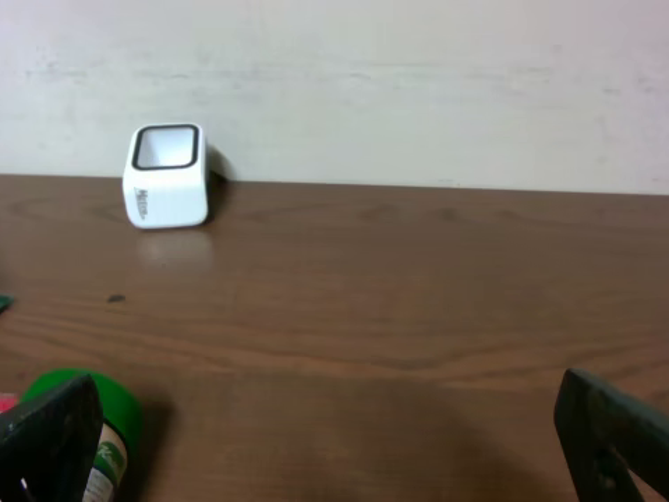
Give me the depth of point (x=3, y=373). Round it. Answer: 32 centimeters.
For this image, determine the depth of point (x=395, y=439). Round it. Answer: 28 centimeters.
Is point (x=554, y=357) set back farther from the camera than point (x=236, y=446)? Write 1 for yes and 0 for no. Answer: 1
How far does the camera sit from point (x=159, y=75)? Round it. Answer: 56 centimeters.
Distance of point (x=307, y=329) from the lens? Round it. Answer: 36 centimeters.
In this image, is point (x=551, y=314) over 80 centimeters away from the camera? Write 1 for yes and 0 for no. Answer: 0
